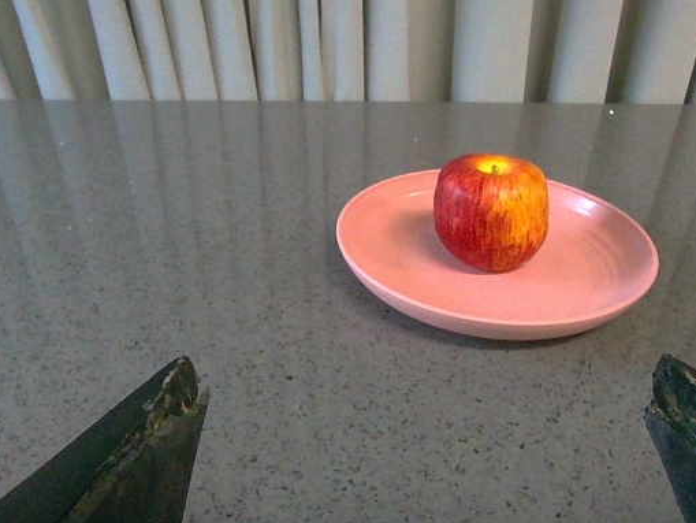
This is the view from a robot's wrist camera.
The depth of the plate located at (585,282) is 12.8 in.
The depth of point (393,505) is 8.1 in.
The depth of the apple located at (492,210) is 11.8 in.
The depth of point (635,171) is 19.8 in.
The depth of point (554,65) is 27.8 in.
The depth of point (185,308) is 12.5 in.
